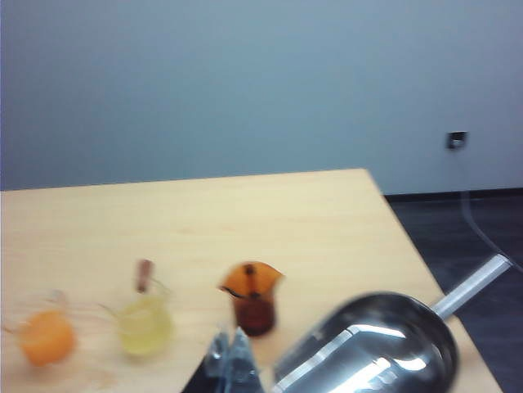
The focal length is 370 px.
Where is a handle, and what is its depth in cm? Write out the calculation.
Position in the image: (498, 264)
Endpoints: (437, 314), (506, 258)
Span in pixels = sqrt((506 - 437)**2 + (314 - 258)**2) = 89 px
Actual span ~ 9.2 cm
Depth = focal length * actual span / span in pixels = 370 * 9.2 / 89 = 38.2 cm
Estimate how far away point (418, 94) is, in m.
1.788
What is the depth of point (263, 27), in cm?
158.6
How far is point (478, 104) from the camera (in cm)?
182.8
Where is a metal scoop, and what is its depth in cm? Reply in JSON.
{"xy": [387, 343], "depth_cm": 36.1}
